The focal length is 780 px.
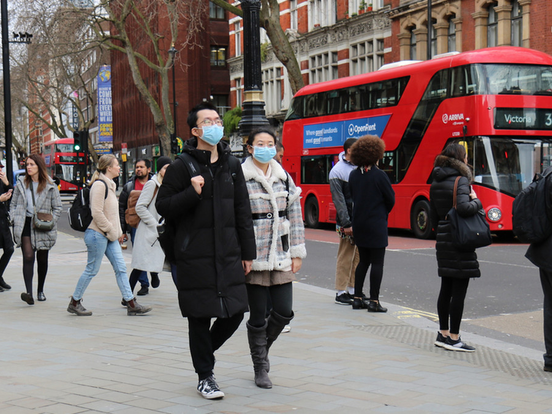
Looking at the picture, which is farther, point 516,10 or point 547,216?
point 516,10

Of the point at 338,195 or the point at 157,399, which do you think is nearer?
the point at 157,399

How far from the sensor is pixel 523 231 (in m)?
5.88

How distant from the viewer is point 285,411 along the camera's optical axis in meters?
4.64

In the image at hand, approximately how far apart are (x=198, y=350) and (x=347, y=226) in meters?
3.98

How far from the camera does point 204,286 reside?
4.81 metres

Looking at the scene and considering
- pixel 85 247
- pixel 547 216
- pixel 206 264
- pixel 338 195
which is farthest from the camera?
pixel 85 247

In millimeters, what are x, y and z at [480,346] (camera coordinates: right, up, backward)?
(1759, -1204, -6740)

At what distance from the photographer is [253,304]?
17.7 ft

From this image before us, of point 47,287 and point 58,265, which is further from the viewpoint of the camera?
point 58,265

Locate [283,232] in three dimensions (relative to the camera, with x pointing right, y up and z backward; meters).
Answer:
(0.05, -0.18, -5.48)

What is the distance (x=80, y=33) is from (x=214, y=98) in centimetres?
2835

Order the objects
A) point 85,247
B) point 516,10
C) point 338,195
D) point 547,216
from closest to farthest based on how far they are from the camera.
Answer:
point 547,216 → point 338,195 → point 85,247 → point 516,10

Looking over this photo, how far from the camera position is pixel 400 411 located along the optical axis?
462 cm

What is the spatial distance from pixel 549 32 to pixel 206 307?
2362 centimetres

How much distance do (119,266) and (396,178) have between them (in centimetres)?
1317

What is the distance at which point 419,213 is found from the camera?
19800mm

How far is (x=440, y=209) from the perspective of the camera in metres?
6.71

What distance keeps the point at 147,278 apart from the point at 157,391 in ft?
17.1

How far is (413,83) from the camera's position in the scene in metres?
19.7

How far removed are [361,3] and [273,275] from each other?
33.1 metres

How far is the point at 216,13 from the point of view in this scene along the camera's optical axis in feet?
206

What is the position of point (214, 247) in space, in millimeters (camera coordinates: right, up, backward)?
(-379, -248, -4842)
